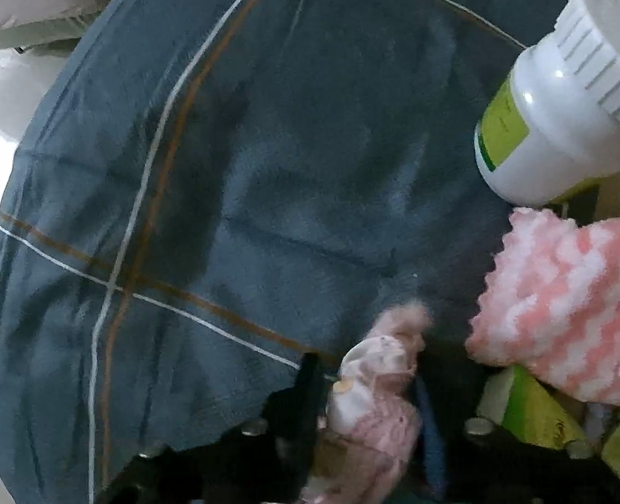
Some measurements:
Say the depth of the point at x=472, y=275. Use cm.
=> Approximately 13.5 cm.
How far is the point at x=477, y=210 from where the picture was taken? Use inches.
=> About 5.5 in from the camera.
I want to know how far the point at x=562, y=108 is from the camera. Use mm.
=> Roughly 78 mm from the viewpoint.
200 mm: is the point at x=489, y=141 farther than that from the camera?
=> No.
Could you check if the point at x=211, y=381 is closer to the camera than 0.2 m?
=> Yes.
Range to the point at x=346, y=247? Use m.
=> That's 0.141 m.
